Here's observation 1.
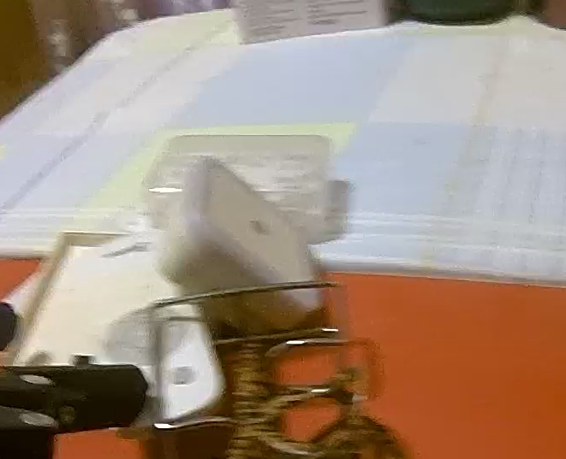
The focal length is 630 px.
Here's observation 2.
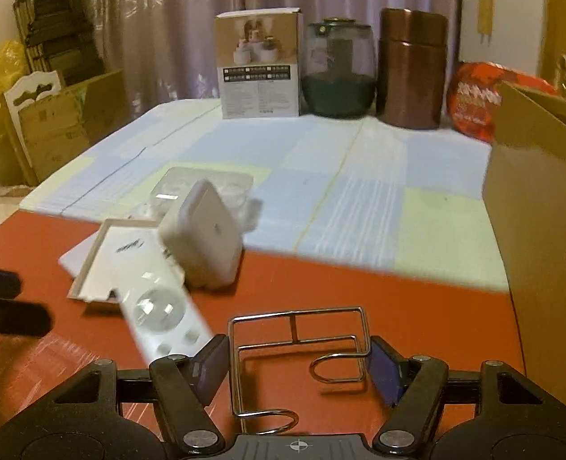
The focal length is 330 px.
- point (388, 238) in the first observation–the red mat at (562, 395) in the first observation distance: 115 millimetres
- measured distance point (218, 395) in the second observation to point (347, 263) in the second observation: 134 millimetres
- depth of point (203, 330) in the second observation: 182 millimetres
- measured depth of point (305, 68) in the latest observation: 498 millimetres
